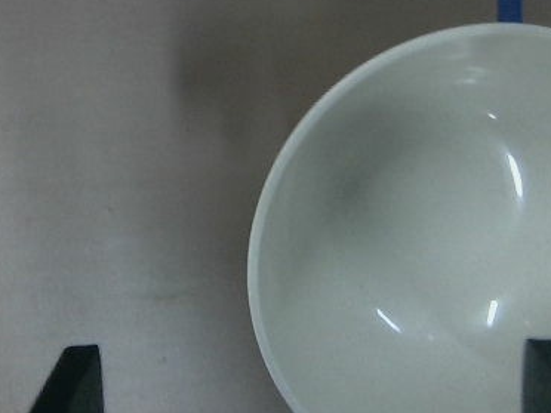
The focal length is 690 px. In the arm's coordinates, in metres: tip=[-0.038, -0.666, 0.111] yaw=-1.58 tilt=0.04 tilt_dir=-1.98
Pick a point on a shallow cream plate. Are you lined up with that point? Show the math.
Shallow cream plate: at (498, 185)
Going straight down, the gripper lands at: (275, 216)
Gap right in the picture ≈ 0.089 m
Gap up in the picture ≈ 0.011 m
Picture right, in the arm's axes = (cos(yaw), sin(yaw)) = (cos(-1.58), sin(-1.58)) = (-0.009, -1.000)
Picture up, in the arm's axes = (-sin(yaw), cos(yaw)) = (1.000, -0.009)
Move = gap right * picture right + gap up * picture up = 0.089 * (-0.009, -1.000) + 0.011 * (1.000, -0.009) = (0.010, -0.089) m
Target = tip + move = (-0.038, -0.666) + (0.010, -0.089) = (-0.028, -0.755) m
Length of the move = sqrt(0.010^2 + (-0.089)^2) = 0.090 m
Lined up (within 0.02 m)? 0.090 >= 0.02, so no
